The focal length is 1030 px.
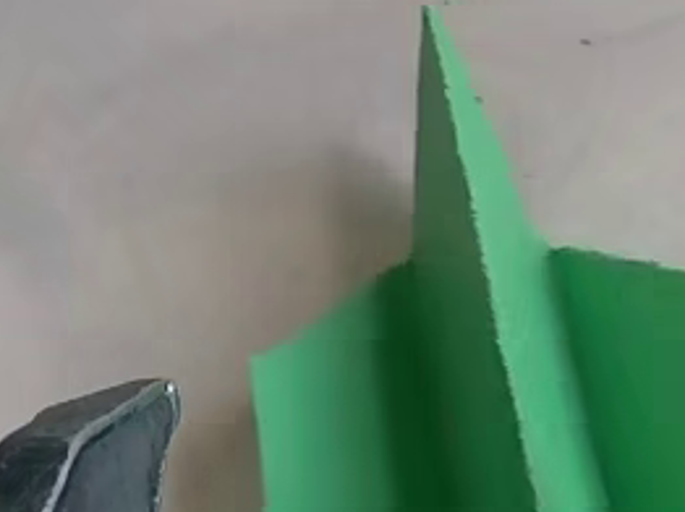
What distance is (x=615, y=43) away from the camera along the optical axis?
23.0 centimetres

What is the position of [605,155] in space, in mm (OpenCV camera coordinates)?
(54, -20, 207)

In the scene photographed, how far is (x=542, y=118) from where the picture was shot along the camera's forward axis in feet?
0.71

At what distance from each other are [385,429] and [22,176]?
9.6 cm

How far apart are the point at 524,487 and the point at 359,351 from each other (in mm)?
50

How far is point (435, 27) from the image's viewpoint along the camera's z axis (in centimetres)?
17.9

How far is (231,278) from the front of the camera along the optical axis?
0.631ft

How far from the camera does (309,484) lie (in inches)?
6.19

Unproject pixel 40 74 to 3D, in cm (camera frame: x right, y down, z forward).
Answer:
(-6.6, -4.0, 23.3)

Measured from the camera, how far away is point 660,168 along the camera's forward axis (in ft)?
0.67

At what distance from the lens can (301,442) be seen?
0.530ft

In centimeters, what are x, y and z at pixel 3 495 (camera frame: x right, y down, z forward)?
(-2.4, 1.7, 7.3)

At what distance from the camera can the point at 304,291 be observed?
190mm

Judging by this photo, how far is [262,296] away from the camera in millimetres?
189

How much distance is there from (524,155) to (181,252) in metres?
0.07
